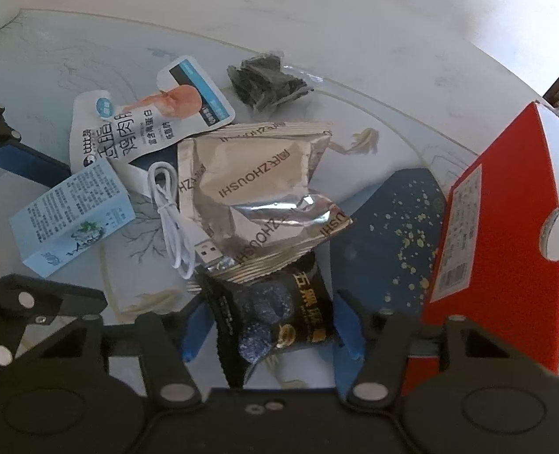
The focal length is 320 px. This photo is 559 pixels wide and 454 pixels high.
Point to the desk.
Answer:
(107, 30)

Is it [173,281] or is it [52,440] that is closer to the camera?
[52,440]

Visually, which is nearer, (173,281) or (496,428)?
(496,428)

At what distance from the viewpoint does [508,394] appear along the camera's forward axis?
0.047 m

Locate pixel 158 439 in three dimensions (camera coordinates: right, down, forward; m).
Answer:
(-0.020, 0.035, 0.042)

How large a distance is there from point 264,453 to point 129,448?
22mm

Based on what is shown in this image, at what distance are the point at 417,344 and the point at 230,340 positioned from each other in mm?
73

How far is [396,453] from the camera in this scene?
4.0 cm

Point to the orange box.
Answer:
[502,238]

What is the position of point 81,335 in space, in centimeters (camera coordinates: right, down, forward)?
(-5.5, 3.1, 7.4)

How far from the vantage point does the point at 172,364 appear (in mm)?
65

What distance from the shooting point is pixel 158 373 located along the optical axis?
61 mm

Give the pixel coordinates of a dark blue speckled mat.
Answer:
(387, 229)

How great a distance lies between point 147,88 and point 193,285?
0.171 metres

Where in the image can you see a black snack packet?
[277, 317]

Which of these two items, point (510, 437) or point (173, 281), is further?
point (173, 281)

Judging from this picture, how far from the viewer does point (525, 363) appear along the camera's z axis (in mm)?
55

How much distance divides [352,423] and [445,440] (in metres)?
0.017

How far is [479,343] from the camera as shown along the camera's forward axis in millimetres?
73

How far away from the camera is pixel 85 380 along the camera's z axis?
0.172 ft

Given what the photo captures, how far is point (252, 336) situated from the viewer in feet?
0.404
